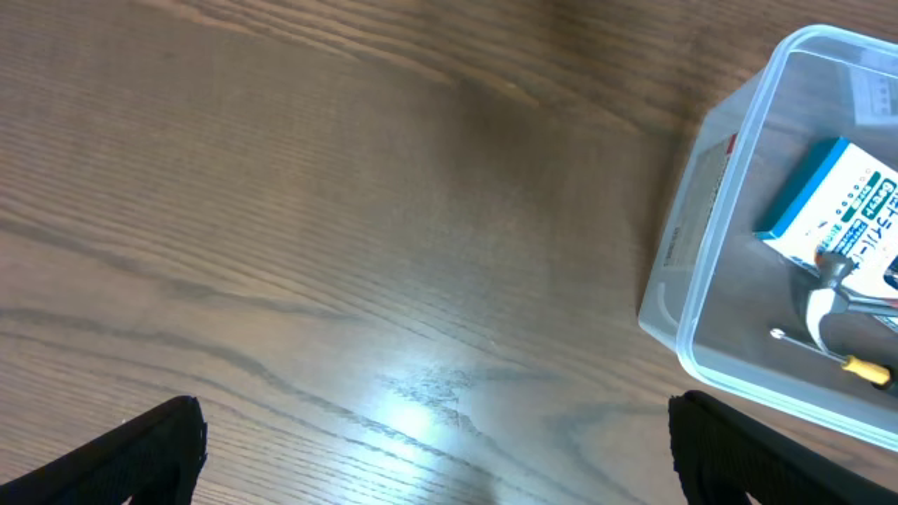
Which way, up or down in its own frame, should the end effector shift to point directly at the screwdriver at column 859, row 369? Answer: down
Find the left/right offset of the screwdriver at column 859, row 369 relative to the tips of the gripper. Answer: right: 27.2 cm
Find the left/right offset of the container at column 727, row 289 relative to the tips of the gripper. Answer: right: 19.2 cm
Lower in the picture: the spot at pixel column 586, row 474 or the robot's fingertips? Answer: the spot at pixel column 586, row 474
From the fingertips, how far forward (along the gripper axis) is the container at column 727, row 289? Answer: 20.3 cm
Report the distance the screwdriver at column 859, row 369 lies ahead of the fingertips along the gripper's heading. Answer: 16.6 cm
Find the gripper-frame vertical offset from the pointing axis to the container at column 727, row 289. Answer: down: 8.9 cm
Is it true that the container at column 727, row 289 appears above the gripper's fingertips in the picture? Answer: yes
